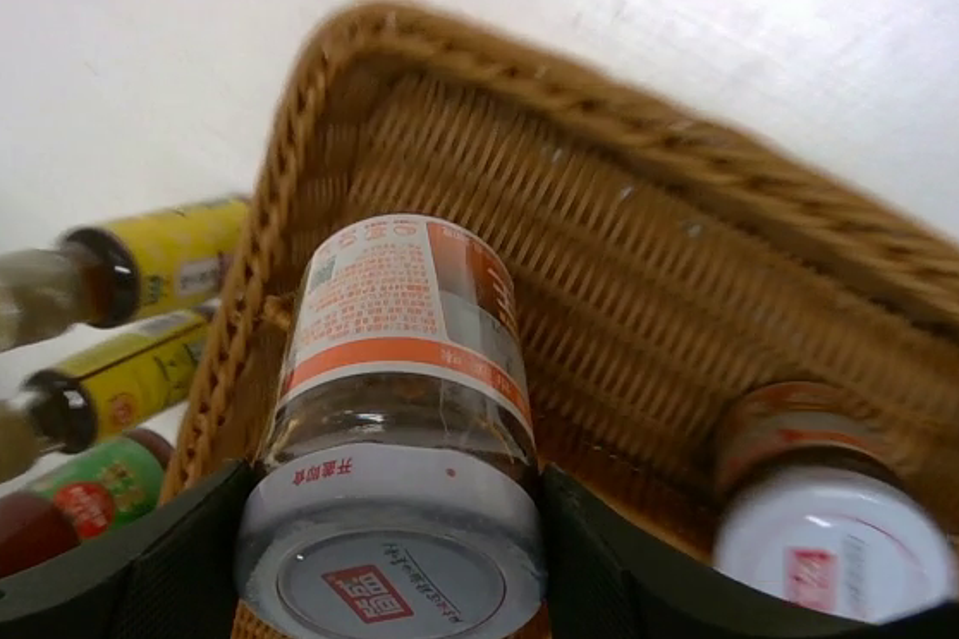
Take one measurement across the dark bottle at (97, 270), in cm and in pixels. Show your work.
True size ≈ 3.5 cm
Edges: (88, 228), (110, 327)
Apparent size = √((110 − 88)² + (327 − 228)²) = 101 px
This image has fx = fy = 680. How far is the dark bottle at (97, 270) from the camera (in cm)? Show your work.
Distance from the camera = focal length × true size / apparent size = 680 × 3.5 / 101 = 23.6 cm
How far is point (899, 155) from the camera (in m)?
0.239
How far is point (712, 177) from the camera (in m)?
0.208
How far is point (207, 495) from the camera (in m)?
0.119
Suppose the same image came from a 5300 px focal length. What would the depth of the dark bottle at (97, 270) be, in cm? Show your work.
Distance from the camera = focal length × true size / apparent size = 5300 × 3.5 / 101 = 183.7 cm
